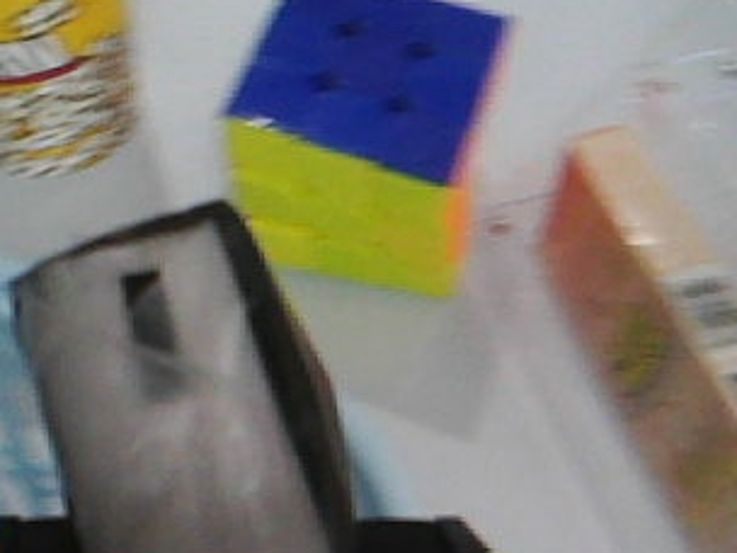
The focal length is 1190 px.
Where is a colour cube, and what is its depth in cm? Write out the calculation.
Position in the image: (355, 107)
Edges: (230, 100), (468, 149)
Size in the image = sqrt((468 - 230)^2 + (149 - 100)^2) = 243 px
True size ≈ 8.9 cm
Depth = focal length * true size / size in the image = 1190 * 8.9 / 243 = 43.6 cm
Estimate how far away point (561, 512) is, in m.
0.46
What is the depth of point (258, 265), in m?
0.11
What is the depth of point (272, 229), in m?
0.49
